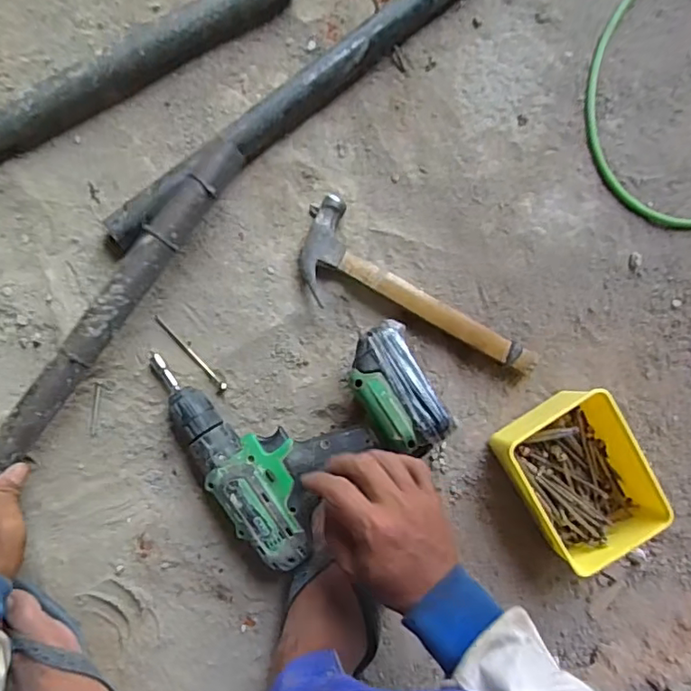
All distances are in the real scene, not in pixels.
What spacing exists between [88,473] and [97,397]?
0.241ft

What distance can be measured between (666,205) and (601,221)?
7.4cm

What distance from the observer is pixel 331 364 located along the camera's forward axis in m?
0.586

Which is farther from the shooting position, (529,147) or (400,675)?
(529,147)

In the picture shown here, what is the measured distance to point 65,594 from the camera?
1.678ft

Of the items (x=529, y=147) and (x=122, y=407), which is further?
(x=529, y=147)

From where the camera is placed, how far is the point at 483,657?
0.379 metres

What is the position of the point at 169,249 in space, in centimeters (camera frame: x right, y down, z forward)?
(-15.0, -7.6, 50.7)

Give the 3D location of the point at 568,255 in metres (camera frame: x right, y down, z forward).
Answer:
(0.228, -0.086, 0.619)

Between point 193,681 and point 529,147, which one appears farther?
point 529,147

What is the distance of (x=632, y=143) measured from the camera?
2.124 feet

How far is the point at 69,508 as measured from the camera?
0.525 meters

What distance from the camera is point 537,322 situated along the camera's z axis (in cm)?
61.0

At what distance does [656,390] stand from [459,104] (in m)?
0.361

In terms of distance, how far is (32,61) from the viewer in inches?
22.54

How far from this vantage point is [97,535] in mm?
522

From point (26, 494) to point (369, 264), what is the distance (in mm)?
396

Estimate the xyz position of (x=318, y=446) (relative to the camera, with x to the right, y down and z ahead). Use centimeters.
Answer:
(-2.5, 9.6, 52.1)

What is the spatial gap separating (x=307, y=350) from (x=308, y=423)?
0.073m

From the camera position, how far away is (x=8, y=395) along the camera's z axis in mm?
529

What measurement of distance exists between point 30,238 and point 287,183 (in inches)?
9.69
